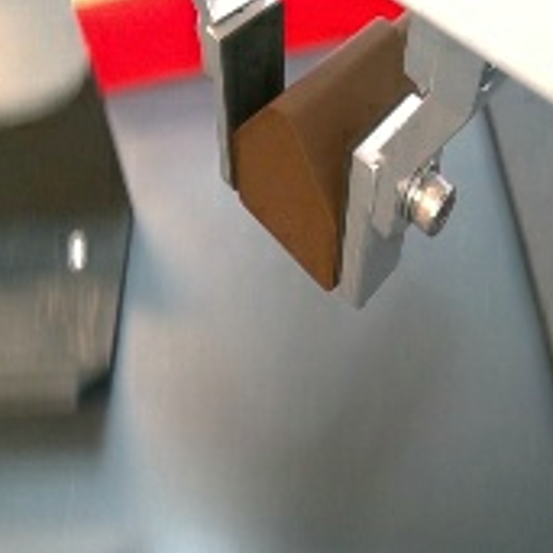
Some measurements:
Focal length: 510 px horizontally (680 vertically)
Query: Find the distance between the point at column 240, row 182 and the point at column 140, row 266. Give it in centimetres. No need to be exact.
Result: 13 centimeters
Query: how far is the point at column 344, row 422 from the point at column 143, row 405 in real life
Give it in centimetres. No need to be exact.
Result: 9 centimeters
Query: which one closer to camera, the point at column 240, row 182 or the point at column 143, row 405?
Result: the point at column 240, row 182
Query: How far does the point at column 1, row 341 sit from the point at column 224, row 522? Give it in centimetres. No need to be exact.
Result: 13 centimeters
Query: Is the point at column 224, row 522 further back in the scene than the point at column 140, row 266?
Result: no
